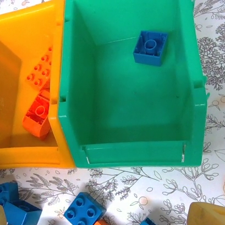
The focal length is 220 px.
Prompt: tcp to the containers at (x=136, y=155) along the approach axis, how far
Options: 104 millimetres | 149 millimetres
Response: 104 millimetres

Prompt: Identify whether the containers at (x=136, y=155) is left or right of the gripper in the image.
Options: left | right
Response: right

